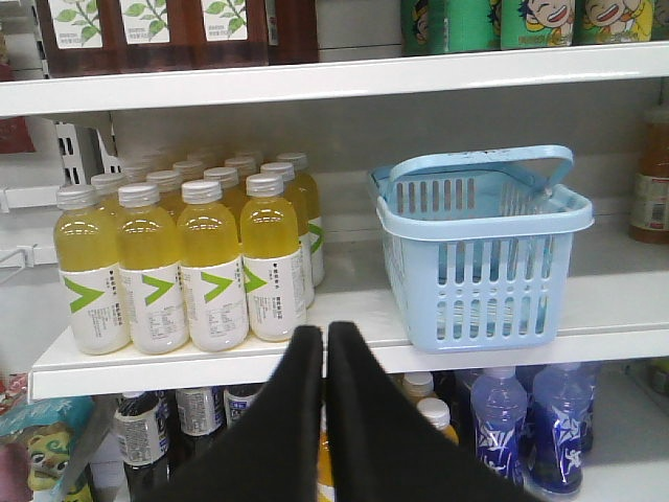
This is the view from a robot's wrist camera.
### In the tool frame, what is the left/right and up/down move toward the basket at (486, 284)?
Move the gripper 16.6 cm to the right and 16.1 cm down.

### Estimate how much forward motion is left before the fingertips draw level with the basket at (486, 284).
34.3 cm more.

